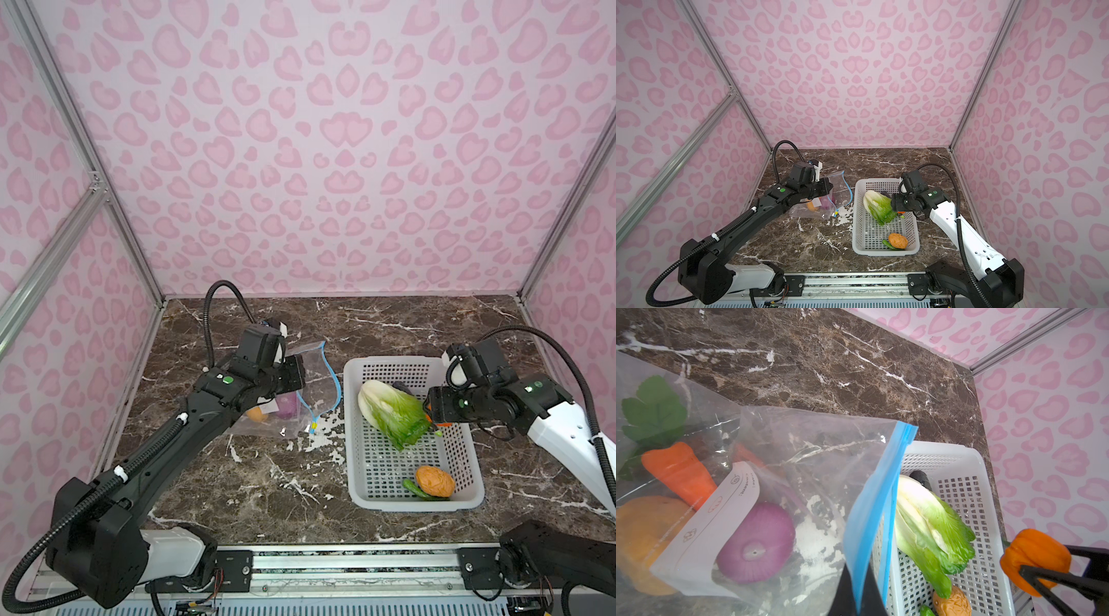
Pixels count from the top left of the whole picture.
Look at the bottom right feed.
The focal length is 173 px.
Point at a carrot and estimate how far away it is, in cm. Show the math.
Pixel: (679, 473)
Edges: (658, 449), (711, 494)
Apparent size = √((711 − 658)² + (494 − 449)²) = 70 px
Real size ≈ 6.9 cm
Depth = focal length × real size / apparent size = 173 × 6.9 / 70 = 17.1 cm
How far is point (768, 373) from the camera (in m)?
0.278
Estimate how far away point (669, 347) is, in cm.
22.3
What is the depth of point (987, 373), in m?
0.665
